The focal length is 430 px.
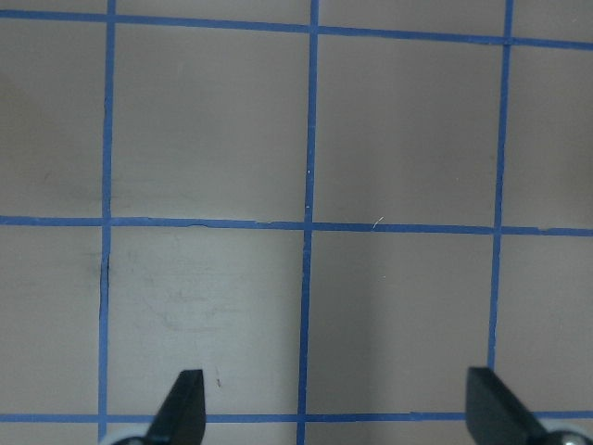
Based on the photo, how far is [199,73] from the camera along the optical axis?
0.515m

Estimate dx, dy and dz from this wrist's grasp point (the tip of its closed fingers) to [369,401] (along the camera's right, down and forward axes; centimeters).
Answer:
(7.5, 16.8, 37.9)

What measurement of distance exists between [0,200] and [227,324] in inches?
12.02

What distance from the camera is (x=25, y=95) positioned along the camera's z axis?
50.2 cm

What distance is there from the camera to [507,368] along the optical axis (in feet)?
1.806

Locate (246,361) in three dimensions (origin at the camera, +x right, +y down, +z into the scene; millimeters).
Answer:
(-66, 172, 528)

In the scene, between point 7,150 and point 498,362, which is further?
point 498,362

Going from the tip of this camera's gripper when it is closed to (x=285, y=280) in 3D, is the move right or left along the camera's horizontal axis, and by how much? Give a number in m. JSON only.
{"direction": "left", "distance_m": 0.030}

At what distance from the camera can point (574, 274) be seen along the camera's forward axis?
0.553 m

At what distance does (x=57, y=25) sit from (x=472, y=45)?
50.2 cm

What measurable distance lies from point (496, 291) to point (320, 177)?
26.8 centimetres

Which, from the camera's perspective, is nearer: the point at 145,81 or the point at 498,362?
the point at 145,81

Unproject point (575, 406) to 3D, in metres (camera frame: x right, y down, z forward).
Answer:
(0.361, 0.242, 0.558)

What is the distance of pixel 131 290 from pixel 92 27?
1.036ft

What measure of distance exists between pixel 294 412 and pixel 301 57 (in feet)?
1.437

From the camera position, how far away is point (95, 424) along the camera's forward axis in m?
0.517

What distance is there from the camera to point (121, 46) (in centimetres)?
50.8

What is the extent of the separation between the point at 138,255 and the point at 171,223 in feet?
0.180

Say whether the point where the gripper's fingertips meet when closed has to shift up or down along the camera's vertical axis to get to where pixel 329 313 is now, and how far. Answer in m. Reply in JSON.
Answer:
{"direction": "down", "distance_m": 0.056}

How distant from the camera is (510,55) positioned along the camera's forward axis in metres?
0.540

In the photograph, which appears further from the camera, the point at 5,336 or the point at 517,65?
the point at 517,65

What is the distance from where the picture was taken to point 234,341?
52.6cm

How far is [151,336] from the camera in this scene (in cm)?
51.9

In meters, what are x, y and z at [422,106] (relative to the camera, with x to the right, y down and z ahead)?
(0.153, -0.144, 0.534)

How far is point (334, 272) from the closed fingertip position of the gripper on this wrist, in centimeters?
37.3
